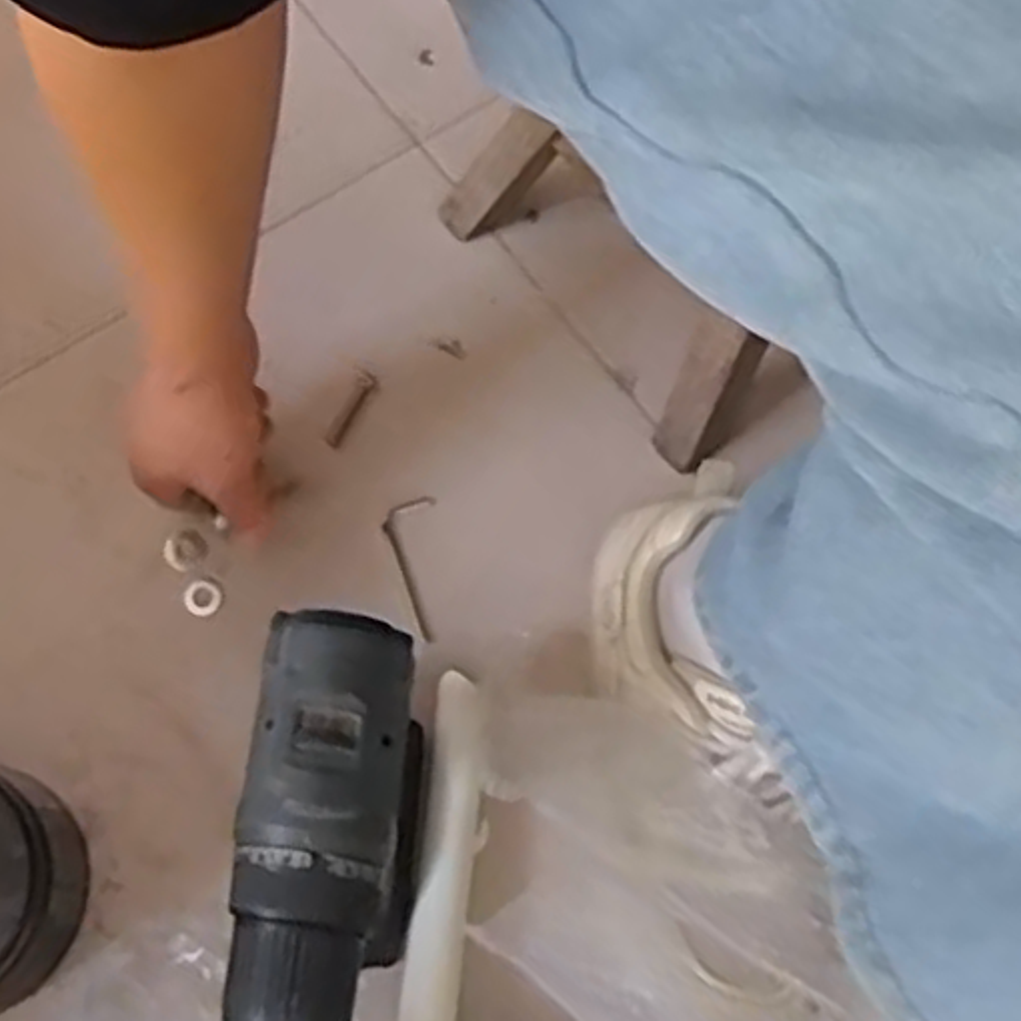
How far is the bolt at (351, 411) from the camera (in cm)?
67.6
